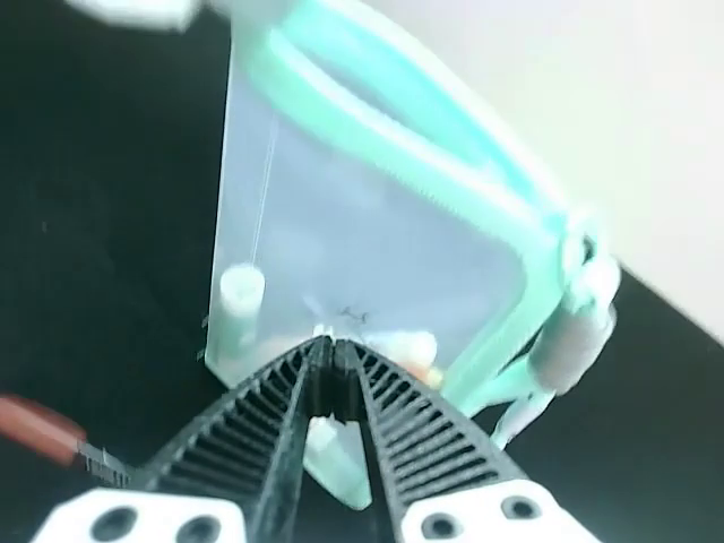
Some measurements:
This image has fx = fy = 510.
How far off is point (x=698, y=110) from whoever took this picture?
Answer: ~13.8 inches
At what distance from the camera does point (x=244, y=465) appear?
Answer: ~3.5 inches
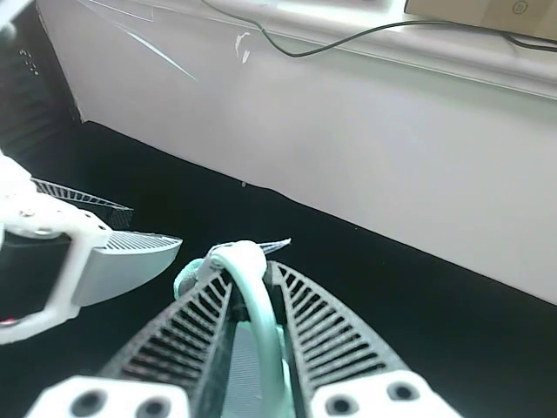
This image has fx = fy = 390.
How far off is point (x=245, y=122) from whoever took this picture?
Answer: ~21.2 inches
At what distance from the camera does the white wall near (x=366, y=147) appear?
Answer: ~18.1 inches
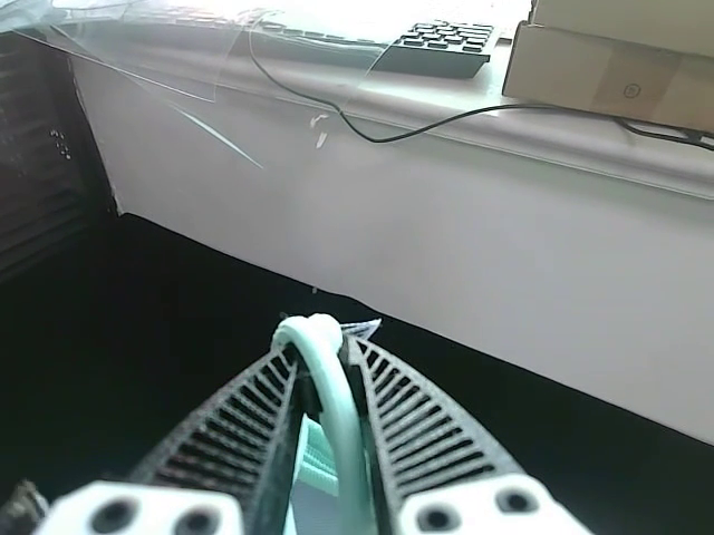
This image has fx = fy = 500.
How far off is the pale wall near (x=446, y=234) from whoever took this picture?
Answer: ~19.4 inches
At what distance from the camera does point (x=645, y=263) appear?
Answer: ~16.1 inches
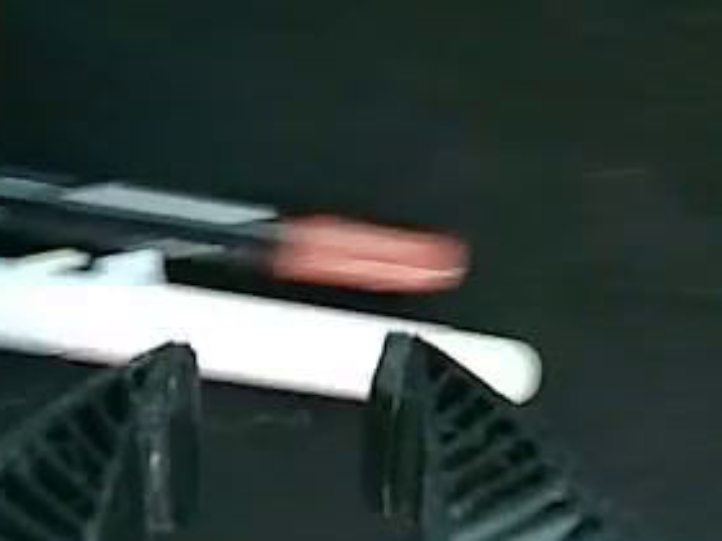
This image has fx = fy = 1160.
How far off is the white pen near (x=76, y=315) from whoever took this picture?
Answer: ~7.5 inches
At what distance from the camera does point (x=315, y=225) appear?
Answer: ~7.8 inches
